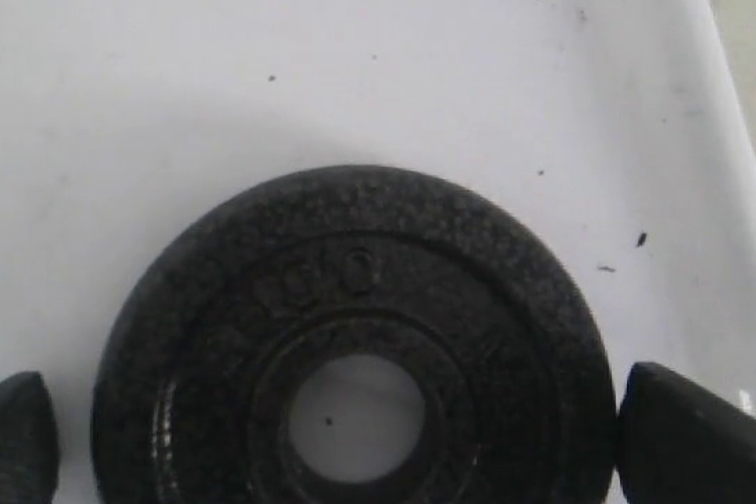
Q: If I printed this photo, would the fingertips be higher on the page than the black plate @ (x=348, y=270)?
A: No
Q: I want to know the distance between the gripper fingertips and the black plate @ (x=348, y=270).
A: Approx. 0.029 meters
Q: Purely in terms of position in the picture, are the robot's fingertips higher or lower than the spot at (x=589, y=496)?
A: Higher
